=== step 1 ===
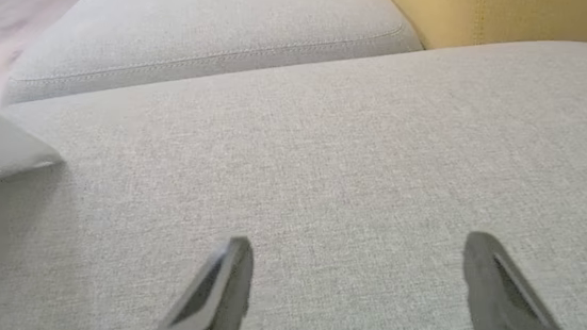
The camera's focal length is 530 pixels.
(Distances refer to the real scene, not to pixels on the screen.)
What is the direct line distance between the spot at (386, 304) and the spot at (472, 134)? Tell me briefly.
Roughly 15.4 centimeters.
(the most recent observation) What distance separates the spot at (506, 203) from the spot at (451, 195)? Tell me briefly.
It comes to 2.9 centimeters.
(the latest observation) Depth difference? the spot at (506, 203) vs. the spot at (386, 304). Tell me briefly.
About 4.7 centimeters further away.
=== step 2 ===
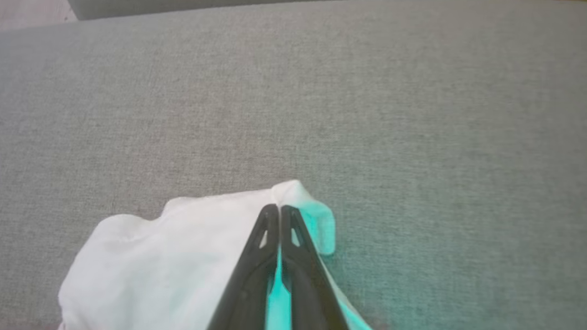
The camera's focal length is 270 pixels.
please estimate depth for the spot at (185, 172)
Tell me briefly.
It's 14.2 centimeters away.
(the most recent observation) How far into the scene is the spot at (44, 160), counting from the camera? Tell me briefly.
Around 15.1 centimeters.
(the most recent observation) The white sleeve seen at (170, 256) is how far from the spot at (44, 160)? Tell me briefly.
That's roughly 11.7 centimeters.
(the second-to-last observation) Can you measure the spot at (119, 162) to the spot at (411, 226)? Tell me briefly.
It comes to 18.4 centimeters.
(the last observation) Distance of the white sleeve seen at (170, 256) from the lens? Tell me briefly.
The white sleeve seen at (170, 256) sits about 10.5 centimeters away.
